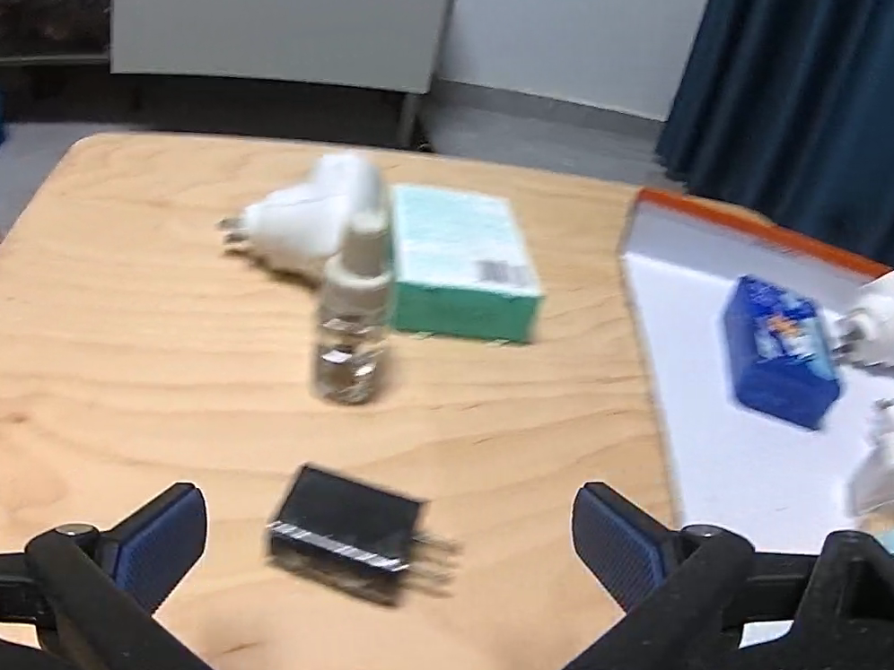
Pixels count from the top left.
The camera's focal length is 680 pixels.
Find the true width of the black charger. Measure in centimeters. 3.6
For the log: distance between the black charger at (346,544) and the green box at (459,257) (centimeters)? 16.5
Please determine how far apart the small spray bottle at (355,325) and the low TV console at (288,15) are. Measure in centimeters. 100.5
